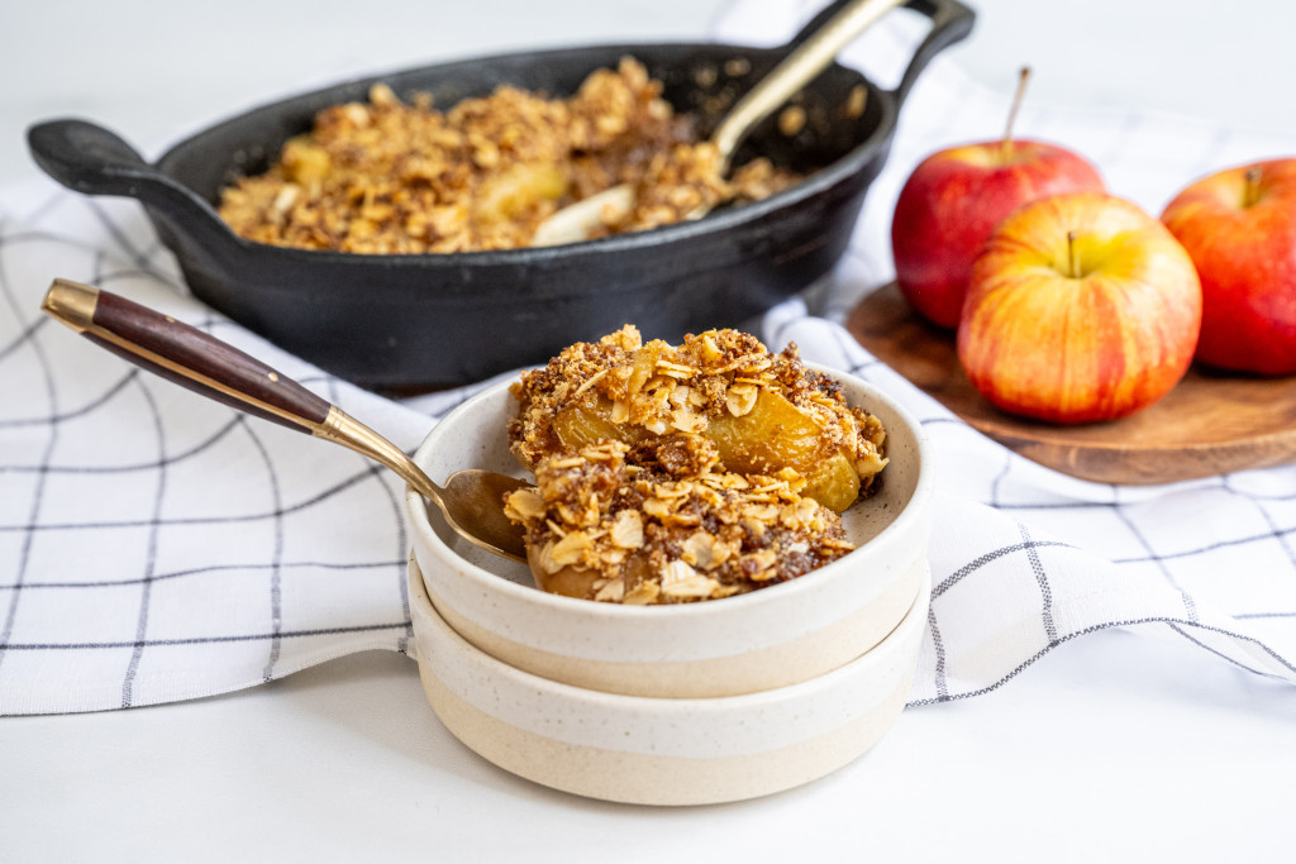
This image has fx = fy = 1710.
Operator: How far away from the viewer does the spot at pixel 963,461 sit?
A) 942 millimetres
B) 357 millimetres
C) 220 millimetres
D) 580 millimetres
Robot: D)
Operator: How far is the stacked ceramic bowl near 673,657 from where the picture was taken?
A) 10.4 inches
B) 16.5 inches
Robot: B)
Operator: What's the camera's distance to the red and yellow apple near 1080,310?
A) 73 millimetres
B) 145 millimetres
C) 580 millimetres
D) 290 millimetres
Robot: C)
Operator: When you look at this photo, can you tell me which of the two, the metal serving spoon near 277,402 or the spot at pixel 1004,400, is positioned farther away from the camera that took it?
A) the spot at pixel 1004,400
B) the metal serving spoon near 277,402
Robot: A)
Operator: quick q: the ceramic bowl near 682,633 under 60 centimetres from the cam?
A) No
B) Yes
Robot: B)
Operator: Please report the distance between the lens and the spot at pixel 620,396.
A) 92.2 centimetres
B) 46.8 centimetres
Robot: B)
